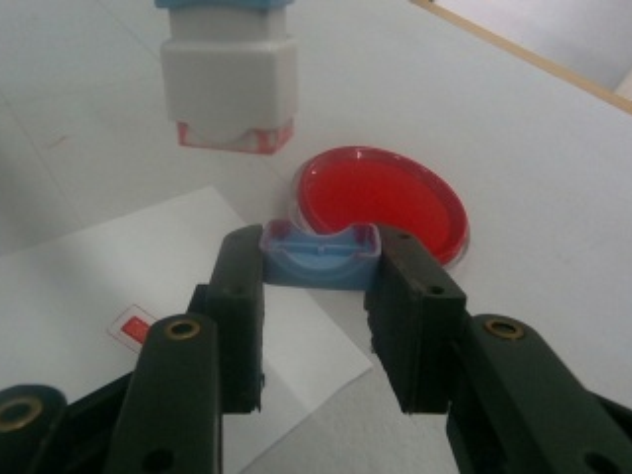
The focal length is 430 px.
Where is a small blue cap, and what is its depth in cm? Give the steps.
Position in the image: (311, 261)
Endpoints: (263, 252), (377, 257)
Size in pixels = sqrt((377 - 263)**2 + (257 - 252)**2) = 114 px
Physical size ~ 2.2 cm
Distance = focal length * physical size / size in pixels = 430 * 2.2 / 114 = 8.3 cm
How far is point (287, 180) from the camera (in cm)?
20.8
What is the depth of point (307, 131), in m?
0.239
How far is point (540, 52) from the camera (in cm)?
145.4
